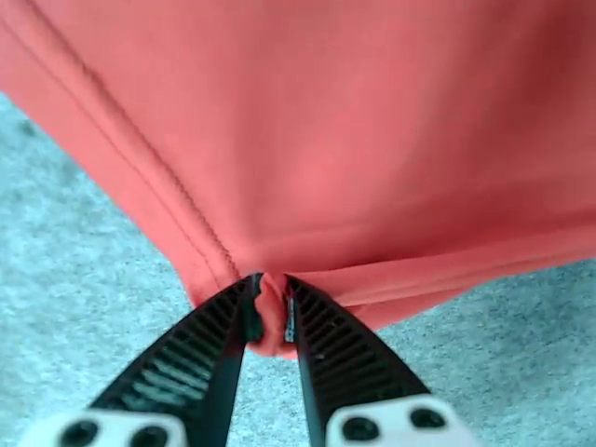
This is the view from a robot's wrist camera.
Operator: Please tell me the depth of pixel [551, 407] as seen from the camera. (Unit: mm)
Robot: Roughly 220 millimetres
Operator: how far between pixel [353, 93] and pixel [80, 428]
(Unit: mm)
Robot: Roughly 97 millimetres
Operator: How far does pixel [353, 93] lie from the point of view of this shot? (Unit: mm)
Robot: Roughly 115 millimetres
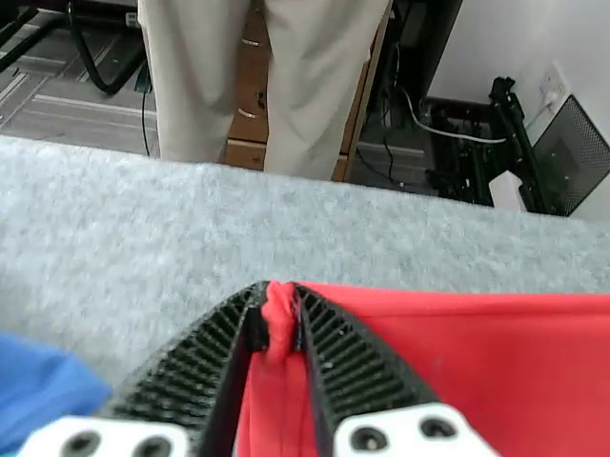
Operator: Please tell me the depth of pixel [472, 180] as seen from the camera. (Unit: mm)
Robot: Roughly 1211 millimetres
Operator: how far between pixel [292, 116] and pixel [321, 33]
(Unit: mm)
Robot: Roughly 153 millimetres
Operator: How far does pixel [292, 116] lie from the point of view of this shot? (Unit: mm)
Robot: Roughly 727 millimetres
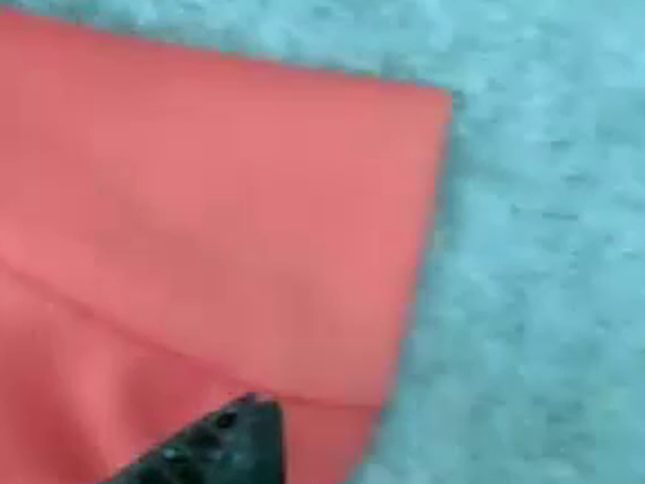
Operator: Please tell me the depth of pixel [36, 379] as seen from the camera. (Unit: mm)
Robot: Roughly 164 millimetres
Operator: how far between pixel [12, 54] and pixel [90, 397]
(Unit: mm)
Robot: Roughly 55 millimetres
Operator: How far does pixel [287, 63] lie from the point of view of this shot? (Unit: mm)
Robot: Roughly 159 millimetres
